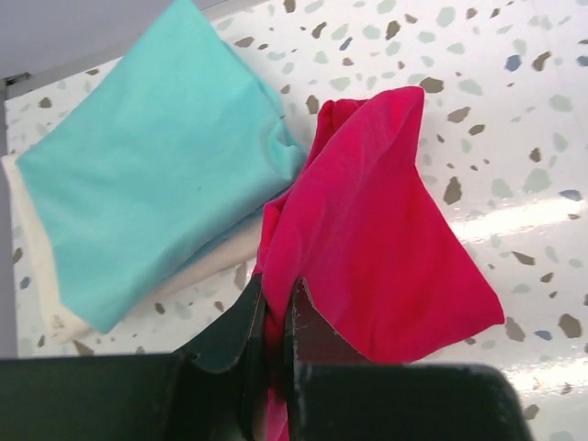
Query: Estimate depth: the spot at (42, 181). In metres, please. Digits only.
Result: 0.340
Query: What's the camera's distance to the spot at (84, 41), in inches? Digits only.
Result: 16.9
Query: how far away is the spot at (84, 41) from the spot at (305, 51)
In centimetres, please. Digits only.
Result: 28.0
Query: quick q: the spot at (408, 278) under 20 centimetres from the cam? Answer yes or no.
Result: no
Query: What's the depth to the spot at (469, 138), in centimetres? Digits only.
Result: 31.6
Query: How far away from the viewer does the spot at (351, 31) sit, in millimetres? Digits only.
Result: 357
